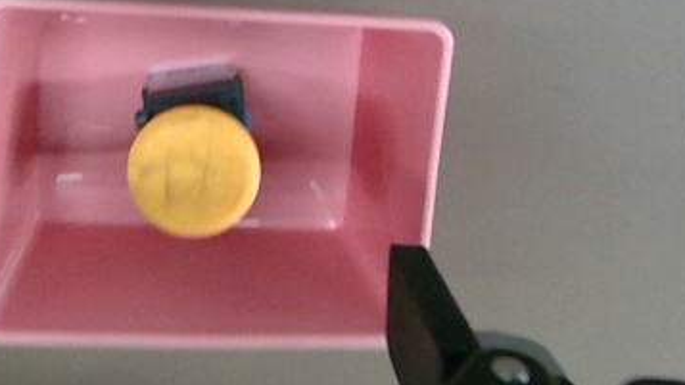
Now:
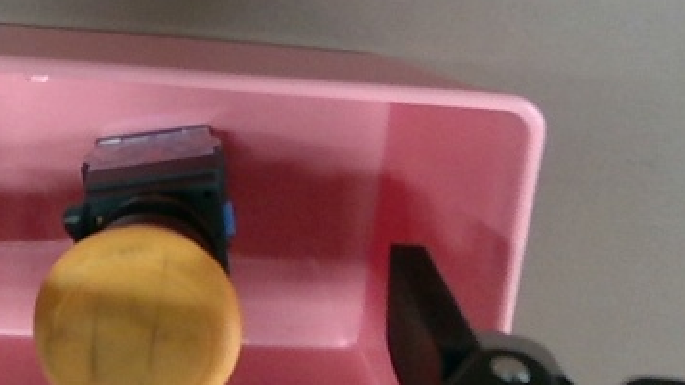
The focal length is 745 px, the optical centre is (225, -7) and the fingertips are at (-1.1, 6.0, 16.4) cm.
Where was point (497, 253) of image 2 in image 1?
[426, 139]
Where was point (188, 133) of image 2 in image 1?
[216, 67]
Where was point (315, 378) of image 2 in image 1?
[315, 250]
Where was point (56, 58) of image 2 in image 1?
[126, 0]
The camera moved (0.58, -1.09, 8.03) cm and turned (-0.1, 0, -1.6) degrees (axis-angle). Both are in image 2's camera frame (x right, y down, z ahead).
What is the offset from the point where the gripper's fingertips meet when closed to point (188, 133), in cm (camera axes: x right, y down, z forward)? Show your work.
Match in image 1: (216, 67)
Lens distortion: small
With the camera's turn undone = (216, 67) rotated by (0.1, 0, 1.6) degrees = (214, 65)
Parallax in y = 65 - 133 = -68 px
Pixels from centre = 65 - (-7) = 72 px
Depth = (focal length * move down - pixels from centre * move ahead) / parallax = (745 * (-1.09) - 72 * 8.03) / (-68) = (-812.05 - 578.16) / (-68) = -1390.21 / (-68) = 20.4 cm
Right of the camera = (x - centre x) * depth / focal length = (188 - 225) * 20.4 / 745 = -1.0 cm
Down from the camera = (y - centre y) * depth / focal length = (133 - (-7)) * 20.4 / 745 = 3.8 cm
Offset = (right, down, depth) - fingertips = (-1.0, 3.8, 20.4) - (-1.1, 6.0, 16.4) = (0.1, -2.2, 4.0) cm
Would the fingertips close on that exact spot? no
